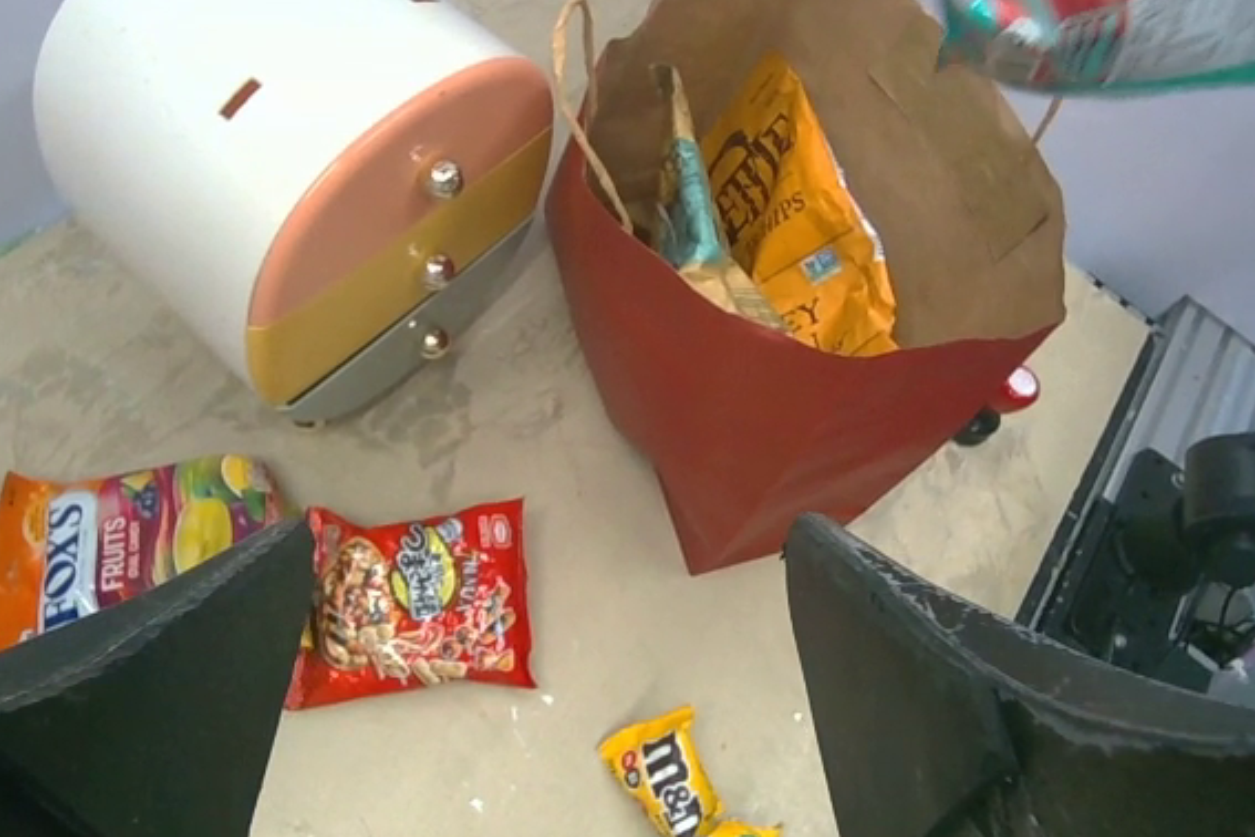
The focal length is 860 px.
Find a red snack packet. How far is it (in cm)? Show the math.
Position in the image: (419, 603)
Edge pixels: (398, 526), (410, 687)
Apparent size = √((410 - 398)² + (687 - 526)²) = 161 px
Physical size ≈ 9.2 cm
Distance from the camera = focal length · physical size / apparent size = 860 · 9.2 / 161 = 49.1 cm
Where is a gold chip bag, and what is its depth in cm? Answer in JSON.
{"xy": [802, 240], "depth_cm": 57.7}
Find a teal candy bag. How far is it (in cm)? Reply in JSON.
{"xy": [1171, 1], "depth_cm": 24.7}
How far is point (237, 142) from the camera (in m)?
0.382
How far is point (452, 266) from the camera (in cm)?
49.3
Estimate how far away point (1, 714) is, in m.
0.069
